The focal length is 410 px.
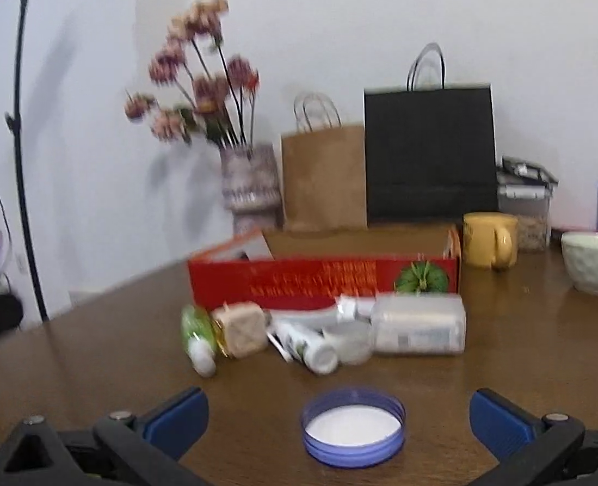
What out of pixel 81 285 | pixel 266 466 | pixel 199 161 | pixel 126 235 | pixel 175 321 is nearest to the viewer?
pixel 266 466

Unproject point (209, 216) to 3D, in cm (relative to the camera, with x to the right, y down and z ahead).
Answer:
(-24.5, -7.6, 109.0)

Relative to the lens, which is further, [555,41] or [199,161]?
[199,161]

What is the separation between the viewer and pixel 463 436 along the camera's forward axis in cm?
22.0

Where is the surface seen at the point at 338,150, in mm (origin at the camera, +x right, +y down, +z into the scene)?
(82, -200, 854)

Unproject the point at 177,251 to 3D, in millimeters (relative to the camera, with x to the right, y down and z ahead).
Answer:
(-358, 19, 1157)

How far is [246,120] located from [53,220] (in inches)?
36.99

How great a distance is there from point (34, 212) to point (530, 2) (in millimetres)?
1804

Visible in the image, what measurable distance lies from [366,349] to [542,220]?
1.788 feet

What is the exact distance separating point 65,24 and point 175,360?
1.502m

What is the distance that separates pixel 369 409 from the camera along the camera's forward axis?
0.814ft

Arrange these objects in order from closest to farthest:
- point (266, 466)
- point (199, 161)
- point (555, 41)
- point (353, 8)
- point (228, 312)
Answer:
point (266, 466) → point (228, 312) → point (555, 41) → point (353, 8) → point (199, 161)

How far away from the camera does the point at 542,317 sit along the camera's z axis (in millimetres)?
385

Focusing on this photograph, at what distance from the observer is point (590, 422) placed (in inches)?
7.89

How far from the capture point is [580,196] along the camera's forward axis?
0.719m

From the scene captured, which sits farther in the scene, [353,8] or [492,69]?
[353,8]

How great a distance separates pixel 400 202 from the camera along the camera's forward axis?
77.1 cm

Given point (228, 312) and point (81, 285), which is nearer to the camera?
point (228, 312)

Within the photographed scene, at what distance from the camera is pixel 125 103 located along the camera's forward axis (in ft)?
3.733

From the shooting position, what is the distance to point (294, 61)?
0.913 meters

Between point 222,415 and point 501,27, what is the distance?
2.933 ft

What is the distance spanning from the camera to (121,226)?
48.48 inches

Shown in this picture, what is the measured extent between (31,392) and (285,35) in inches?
35.63
